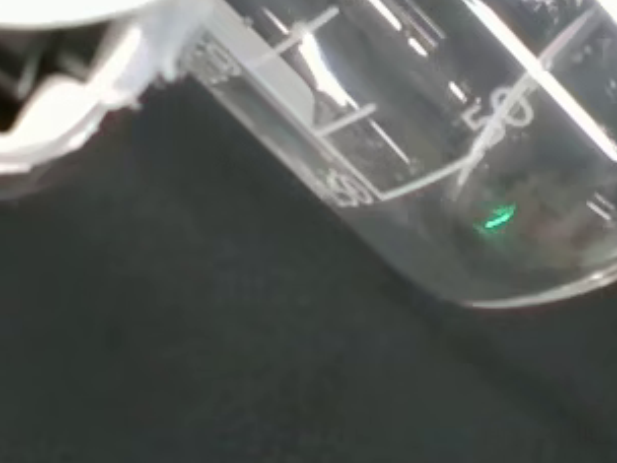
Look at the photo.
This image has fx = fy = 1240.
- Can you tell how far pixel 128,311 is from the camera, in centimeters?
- 26.6 centimeters from the camera.
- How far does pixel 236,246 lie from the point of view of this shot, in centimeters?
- Depth: 27.7 centimeters.
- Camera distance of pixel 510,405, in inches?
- I'd estimate 12.1 inches.
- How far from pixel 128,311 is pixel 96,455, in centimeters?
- That's roughly 3.2 centimeters.
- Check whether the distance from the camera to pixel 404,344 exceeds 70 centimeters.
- no
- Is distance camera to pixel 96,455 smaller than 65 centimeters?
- yes
